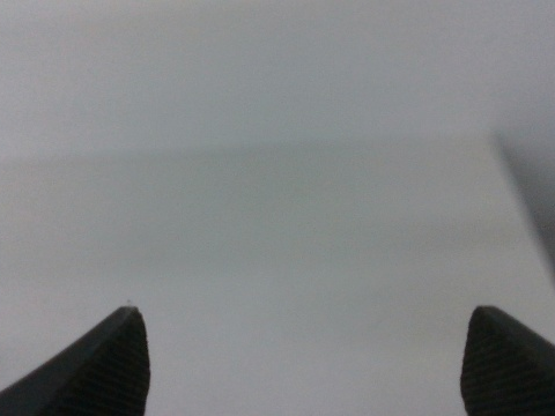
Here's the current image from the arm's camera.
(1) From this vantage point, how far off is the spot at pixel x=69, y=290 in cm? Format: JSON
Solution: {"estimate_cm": 48.7}
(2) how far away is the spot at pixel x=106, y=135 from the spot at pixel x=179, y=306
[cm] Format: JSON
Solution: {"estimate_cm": 26.9}
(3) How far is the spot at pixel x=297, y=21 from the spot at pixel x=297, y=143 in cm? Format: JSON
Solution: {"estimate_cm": 14.7}
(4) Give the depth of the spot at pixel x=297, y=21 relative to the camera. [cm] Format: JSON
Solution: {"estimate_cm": 53.1}
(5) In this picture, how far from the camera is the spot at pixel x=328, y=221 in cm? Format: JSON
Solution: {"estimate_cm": 52.5}
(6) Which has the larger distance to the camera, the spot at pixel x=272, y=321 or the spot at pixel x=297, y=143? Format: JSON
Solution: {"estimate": "spot at pixel x=297, y=143"}
